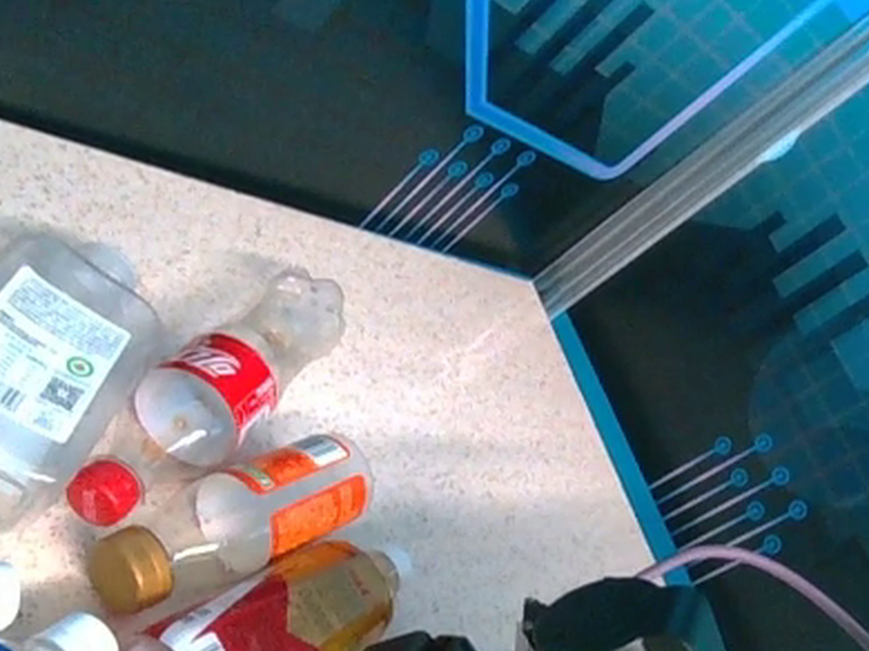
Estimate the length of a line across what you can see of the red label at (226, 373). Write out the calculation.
Physical size ≈ 5.6 cm
Edge pixels: (191, 343), (268, 411)
Apparent size = √((268 − 191)² + (411 − 343)²) = 103 px
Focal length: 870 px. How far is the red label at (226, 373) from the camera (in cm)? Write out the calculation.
Depth = focal length × physical size ÷ apparent size = 870 × 5.6 ÷ 103 = 47.3 cm
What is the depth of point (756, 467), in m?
0.859
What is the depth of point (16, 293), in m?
0.415
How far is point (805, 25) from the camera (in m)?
0.773
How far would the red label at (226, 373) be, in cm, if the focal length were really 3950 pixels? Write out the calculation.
Depth = focal length × physical size ÷ apparent size = 3950 × 5.6 ÷ 103 = 214.8 cm
